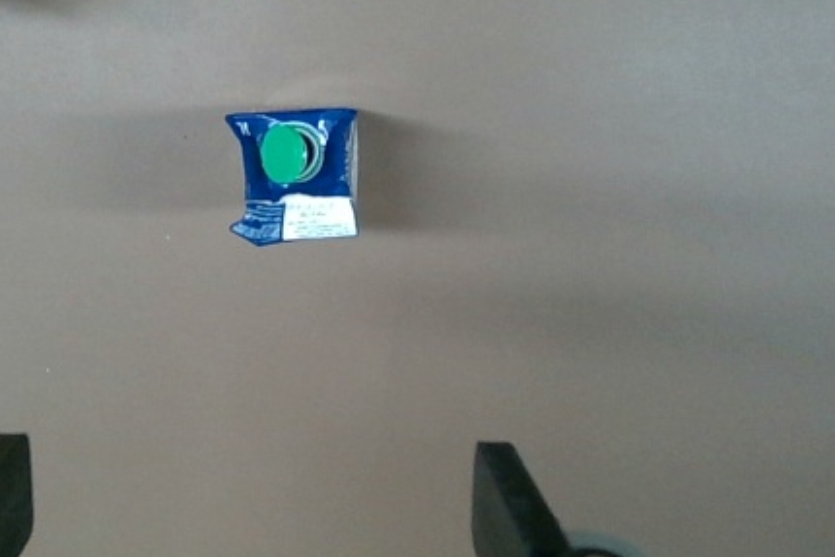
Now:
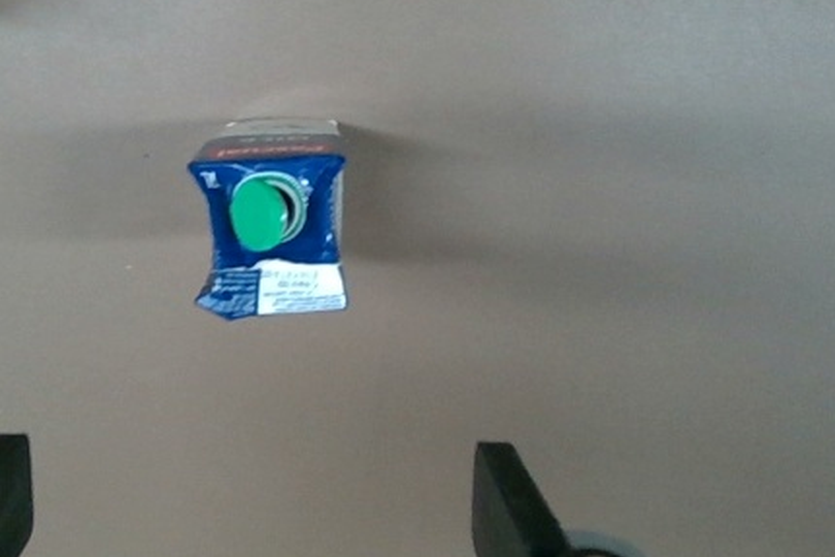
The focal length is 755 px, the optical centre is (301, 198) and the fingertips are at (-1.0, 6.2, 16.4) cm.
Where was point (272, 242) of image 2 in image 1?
[294, 176]
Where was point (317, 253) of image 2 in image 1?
[332, 187]
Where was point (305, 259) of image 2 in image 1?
[323, 192]
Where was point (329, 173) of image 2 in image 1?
[343, 122]
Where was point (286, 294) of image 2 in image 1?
[306, 222]
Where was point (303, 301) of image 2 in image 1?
[321, 229]
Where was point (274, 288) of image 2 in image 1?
[296, 218]
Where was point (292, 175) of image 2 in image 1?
[312, 124]
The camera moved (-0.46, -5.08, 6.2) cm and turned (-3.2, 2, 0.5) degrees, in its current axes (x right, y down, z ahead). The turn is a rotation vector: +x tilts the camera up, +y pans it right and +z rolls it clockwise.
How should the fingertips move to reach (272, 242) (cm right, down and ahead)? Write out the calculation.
In image 1: (294, 176)
Lens distortion: small
Corrected for the turn = (294, 176) rotated by (3.2, -2, -0.5) degrees = (267, 134)
Disparity in y = 134 - 242 = -108 px
Pixels from centre = 134 - 198 = -64 px
Depth = (focal length * move down - pixels from centre * move ahead) / disparity = (755 * (-5.08) - (-64) * 6.2) / (-108) = (-3835.4 - (-396.8)) / (-108) = -3438.6 / (-108) = 31.8 cm
Right of the camera = (x - centre x) * depth / focal length = (272 - 301) * 31.8 / 755 = -1.2 cm
Down from the camera = (y - centre y) * depth / focal length = (242 - 198) * 31.8 / 755 = 1.9 cm
Offset = (right, down, depth) - fingertips = (-1.2, 1.9, 31.8) - (-1.0, 6.2, 16.4) = (-0.2, -4.3, 15.4) cm
If I closed now, would that point be between the fingertips? no
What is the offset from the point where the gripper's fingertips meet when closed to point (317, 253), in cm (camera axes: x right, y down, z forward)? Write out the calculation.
In image 1: (332, 187)
Lens distortion: small
Corrected for the turn = (332, 187) rotated by (3.2, -2, -0.5) degrees = (305, 145)
Disparity in y = 145 - 253 = -108 px
Pixels from centre = 145 - 198 = -53 px
Depth = (focal length * move down - pixels from centre * move ahead) / disparity = (755 * (-5.08) - (-53) * 6.2) / (-108) = (-3835.4 - (-328.6)) / (-108) = -3506.8 / (-108) = 32.5 cm
Right of the camera = (x - centre x) * depth / focal length = (317 - 301) * 32.5 / 755 = 0.7 cm
Down from the camera = (y - centre y) * depth / focal length = (253 - 198) * 32.5 / 755 = 2.4 cm
Offset = (right, down, depth) - fingertips = (0.7, 2.4, 32.5) - (-1.0, 6.2, 16.4) = (1.7, -3.8, 16.1) cm
If I closed now, would that point be between the fingertips? no
